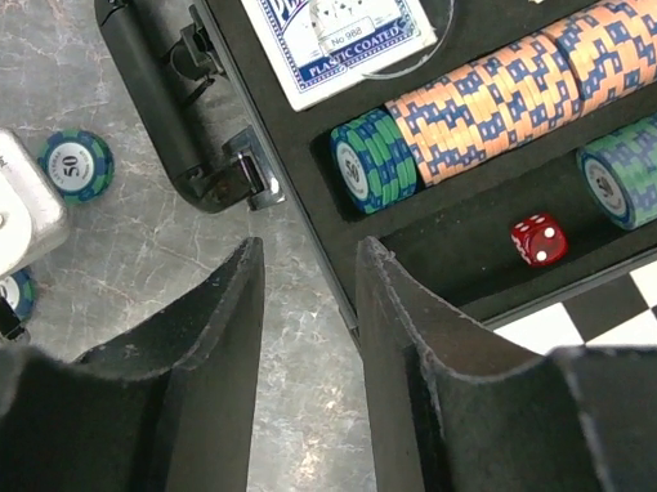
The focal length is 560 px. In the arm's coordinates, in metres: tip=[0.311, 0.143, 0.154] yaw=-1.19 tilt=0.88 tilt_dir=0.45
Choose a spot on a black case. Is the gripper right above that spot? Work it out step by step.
Black case: pixel (441, 228)
Where the gripper would land: (332, 221)
Gap right in the picture ≈ 0.049 m
Gap up in the picture ≈ -0.006 m
Picture right, in the arm's axes = (cos(yaw), sin(yaw)) = (cos(-1.19), sin(-1.19)) = (0.372, -0.928)
Picture up, in the arm's axes = (-sin(yaw), cos(yaw)) = (0.928, 0.372)
Move = gap right × picture right + gap up × picture up = 0.049 × (0.372, -0.928) + (-0.006) × (0.928, 0.372) = (0.013, -0.048) m
Target = tip + move = (0.311, 0.143) + (0.013, -0.048) = (0.324, 0.095) m
Length of the move = √(0.013² + (-0.048)²) = 0.050 m
Lined up (within 0.02 m)? 0.050 ≥ 0.02, so no
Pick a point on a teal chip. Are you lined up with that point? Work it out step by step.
Teal chip: pixel (77, 156)
Where the gripper would land: (332, 221)
Gap right in the picture ≈ -0.141 m
Gap up in the picture ≈ 0.030 m
Picture right, in the arm's axes = (cos(yaw), sin(yaw)) = (cos(-1.19), sin(-1.19)) = (0.372, -0.928)
Picture up, in the arm's axes = (-sin(yaw), cos(yaw)) = (0.928, 0.372)
Move = gap right × picture right + gap up × picture up = -0.141 × (0.372, -0.928) + 0.030 × (0.928, 0.372) = (-0.025, 0.142) m
Target = tip + move = (0.311, 0.143) + (-0.025, 0.142) = (0.286, 0.285) m
Length of the move = √((-0.025)² + 0.142²) = 0.144 m
Lined up (within 0.02 m)? 0.144 ≥ 0.02, so no
